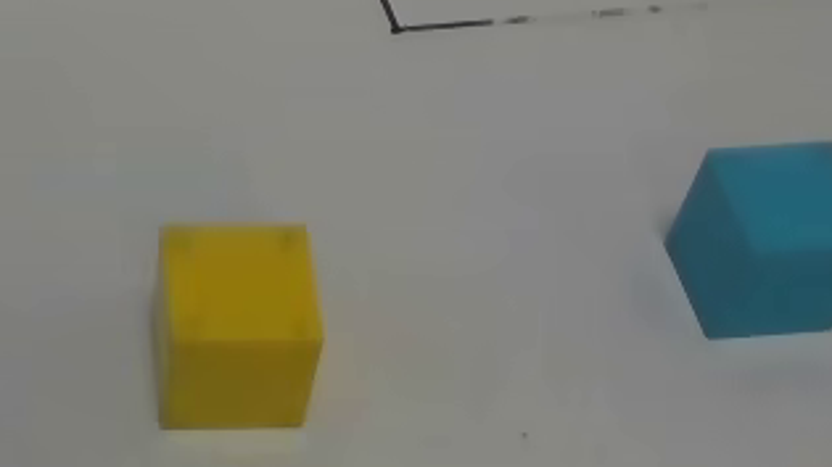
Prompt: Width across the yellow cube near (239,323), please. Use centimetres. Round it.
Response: about 4 centimetres

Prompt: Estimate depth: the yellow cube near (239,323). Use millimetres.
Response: about 412 millimetres

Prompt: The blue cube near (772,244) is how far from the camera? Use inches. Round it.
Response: about 18 inches

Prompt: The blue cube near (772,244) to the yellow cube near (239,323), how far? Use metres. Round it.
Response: about 0.15 metres

